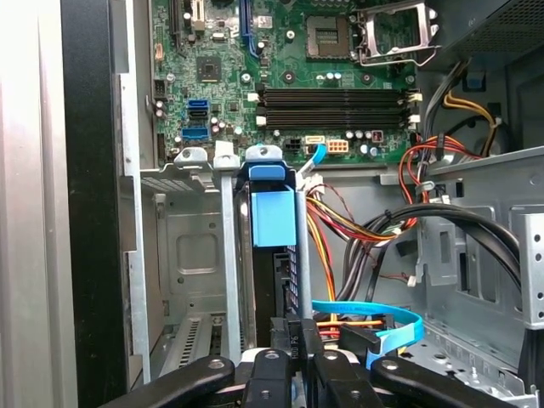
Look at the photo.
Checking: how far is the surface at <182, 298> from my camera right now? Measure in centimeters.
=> 30.6 centimeters
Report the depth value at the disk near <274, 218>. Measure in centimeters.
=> 16.3 centimeters
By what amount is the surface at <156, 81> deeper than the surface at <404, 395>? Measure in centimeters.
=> 18.9 centimeters
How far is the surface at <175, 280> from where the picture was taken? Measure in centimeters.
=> 30.5 centimeters
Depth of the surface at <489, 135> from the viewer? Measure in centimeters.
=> 29.0 centimeters
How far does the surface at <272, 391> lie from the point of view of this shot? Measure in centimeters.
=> 9.2 centimeters
